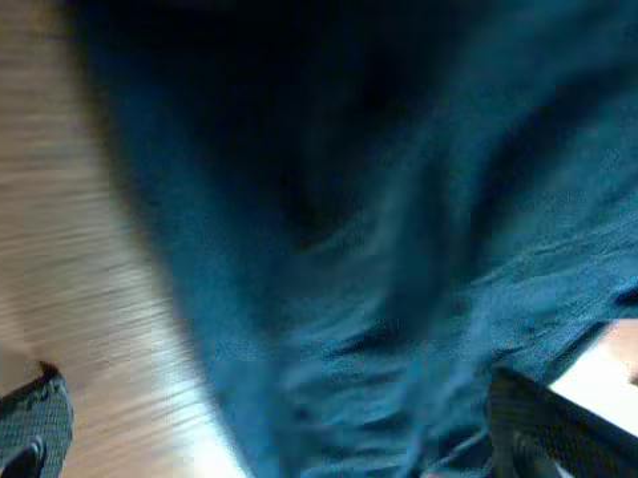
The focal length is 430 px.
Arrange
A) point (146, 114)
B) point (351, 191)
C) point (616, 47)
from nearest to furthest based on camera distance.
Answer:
point (146, 114) → point (351, 191) → point (616, 47)

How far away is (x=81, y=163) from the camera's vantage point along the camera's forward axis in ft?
0.216

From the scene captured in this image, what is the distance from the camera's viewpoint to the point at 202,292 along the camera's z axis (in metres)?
0.096

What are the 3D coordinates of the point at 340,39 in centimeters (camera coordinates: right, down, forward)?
(0.4, -3.4, 7.3)

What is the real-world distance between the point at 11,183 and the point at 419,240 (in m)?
0.094

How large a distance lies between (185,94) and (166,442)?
0.361 feet

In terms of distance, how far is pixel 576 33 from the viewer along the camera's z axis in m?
0.104

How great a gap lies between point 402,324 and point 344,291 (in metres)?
0.034

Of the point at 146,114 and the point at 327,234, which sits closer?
the point at 146,114

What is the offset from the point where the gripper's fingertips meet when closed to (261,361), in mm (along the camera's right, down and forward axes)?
(-7, 1, 27)

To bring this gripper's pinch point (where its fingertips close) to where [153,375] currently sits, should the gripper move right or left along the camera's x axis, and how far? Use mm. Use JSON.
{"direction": "left", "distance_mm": 33}

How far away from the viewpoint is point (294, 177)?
0.086m

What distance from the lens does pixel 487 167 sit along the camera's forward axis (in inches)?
4.60

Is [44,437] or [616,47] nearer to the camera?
[44,437]

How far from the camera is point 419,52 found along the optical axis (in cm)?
8.3

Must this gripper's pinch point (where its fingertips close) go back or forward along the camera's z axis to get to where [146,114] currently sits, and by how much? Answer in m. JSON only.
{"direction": "back", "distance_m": 0.029}

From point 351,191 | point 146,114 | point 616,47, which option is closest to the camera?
point 146,114

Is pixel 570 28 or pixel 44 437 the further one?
pixel 570 28

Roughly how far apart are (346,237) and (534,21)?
0.198ft

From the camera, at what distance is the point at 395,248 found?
115mm

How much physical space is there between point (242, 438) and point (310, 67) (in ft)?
0.414

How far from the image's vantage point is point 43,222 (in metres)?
0.068

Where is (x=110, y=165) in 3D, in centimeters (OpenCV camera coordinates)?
(-3.4, -1.2, 6.8)

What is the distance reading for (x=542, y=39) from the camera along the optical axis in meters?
0.099

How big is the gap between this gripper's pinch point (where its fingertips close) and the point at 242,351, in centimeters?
2.4

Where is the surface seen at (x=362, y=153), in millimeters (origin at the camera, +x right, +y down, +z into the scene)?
(9, -18, 90)
